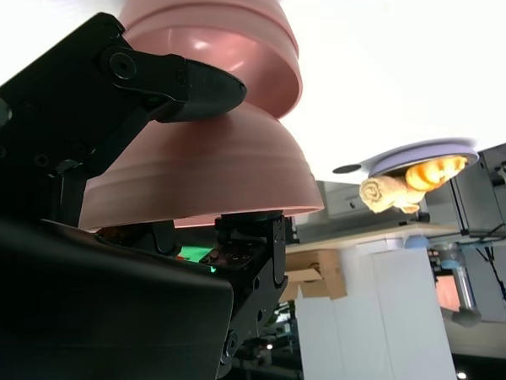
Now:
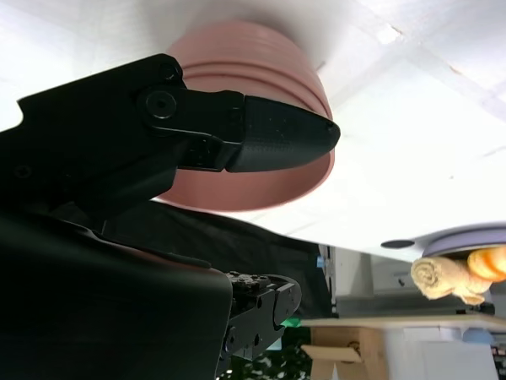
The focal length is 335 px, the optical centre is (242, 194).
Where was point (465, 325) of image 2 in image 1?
[406, 234]
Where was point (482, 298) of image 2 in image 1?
[418, 206]
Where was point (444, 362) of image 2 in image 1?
[390, 268]
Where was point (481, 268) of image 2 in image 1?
[416, 181]
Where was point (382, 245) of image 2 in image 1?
[334, 171]
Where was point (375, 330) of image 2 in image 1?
[332, 250]
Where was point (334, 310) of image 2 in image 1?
[295, 236]
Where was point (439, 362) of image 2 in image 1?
[386, 269]
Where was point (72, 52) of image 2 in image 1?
[19, 7]
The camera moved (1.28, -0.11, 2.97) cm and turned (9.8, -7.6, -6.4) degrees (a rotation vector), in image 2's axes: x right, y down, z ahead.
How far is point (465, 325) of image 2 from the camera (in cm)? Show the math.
Same point in image 1: (406, 234)
Lens distortion: small
Without the rotation = (406, 234) rotated by (-9.8, 7.6, 6.4) degrees = (464, 323)
Disparity in y = 323 - 325 = -2 px, too small to triangulate
Depth ≈ 147.4 cm
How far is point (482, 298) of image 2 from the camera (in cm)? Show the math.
Same point in image 1: (418, 206)
Lens distortion: too large to triangulate
Depth ≈ 58.6 cm
